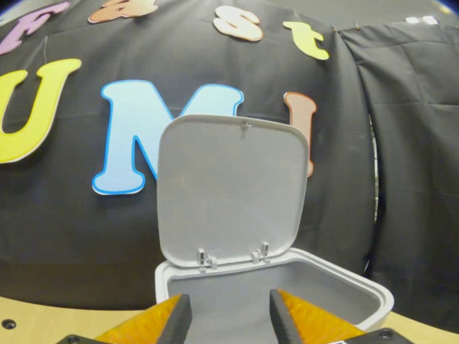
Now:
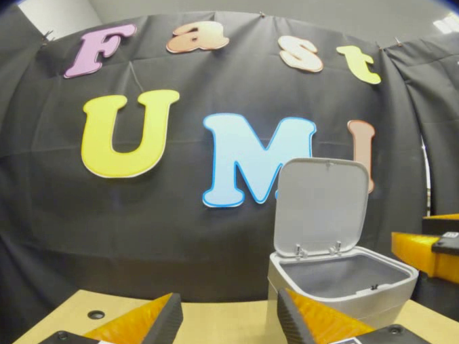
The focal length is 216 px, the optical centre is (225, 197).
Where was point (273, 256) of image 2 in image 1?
[162, 267]
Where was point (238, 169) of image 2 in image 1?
[138, 146]
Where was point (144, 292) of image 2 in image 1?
[49, 298]
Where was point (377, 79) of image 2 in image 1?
[325, 55]
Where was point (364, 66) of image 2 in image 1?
[312, 41]
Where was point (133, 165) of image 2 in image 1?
[18, 146]
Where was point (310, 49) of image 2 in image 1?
[251, 19]
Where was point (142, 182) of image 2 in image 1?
[31, 167]
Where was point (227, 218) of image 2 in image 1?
[125, 209]
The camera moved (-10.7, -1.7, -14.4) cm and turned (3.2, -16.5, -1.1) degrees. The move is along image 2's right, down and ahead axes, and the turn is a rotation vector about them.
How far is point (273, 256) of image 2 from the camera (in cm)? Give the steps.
In image 1: (162, 267)
Lens distortion: too large to triangulate
Depth ≈ 42.6 cm
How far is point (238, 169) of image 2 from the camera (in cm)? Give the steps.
In image 1: (138, 146)
Lens distortion: too large to triangulate
Depth ≈ 70.9 cm
